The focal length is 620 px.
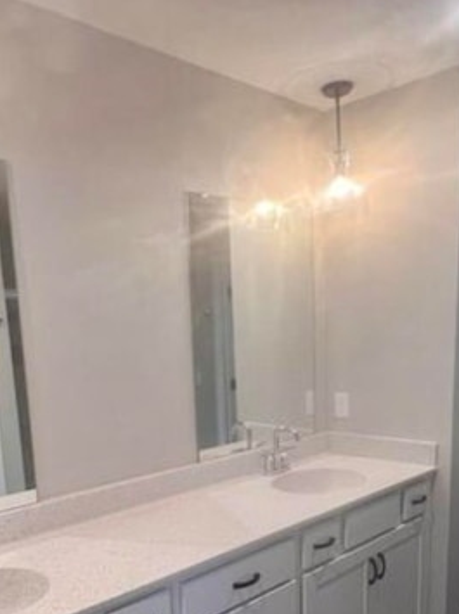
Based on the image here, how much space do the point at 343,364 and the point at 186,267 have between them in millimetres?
966

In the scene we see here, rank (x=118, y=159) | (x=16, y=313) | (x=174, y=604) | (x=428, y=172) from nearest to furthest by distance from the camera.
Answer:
(x=174, y=604) < (x=16, y=313) < (x=118, y=159) < (x=428, y=172)

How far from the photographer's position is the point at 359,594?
2.05 metres

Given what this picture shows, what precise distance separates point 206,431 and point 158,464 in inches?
10.6

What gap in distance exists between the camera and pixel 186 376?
223cm

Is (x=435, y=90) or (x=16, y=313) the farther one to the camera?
(x=435, y=90)

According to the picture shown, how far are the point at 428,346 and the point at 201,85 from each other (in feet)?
4.27

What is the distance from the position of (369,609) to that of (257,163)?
5.82 ft

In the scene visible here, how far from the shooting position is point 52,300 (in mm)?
1861

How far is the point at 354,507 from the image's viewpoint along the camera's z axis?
2.02 metres

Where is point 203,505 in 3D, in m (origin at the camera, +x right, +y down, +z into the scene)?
(-0.09, 0.69, 2.00)

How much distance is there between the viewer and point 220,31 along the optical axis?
2155mm

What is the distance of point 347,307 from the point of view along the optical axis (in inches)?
112

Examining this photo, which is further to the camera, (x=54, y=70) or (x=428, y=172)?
(x=428, y=172)

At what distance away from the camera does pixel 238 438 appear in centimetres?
242

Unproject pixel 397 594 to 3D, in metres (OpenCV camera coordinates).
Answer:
(0.66, 1.13, 2.26)

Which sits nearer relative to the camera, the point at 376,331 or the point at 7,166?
the point at 7,166

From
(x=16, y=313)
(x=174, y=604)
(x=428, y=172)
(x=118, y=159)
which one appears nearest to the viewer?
(x=174, y=604)

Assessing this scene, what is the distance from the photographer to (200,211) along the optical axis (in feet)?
7.80

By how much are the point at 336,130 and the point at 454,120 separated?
48 centimetres

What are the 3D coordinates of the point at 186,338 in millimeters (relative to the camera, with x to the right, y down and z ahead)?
(-162, 135, 2254)

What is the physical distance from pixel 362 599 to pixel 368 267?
1383 mm

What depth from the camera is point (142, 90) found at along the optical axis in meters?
2.21
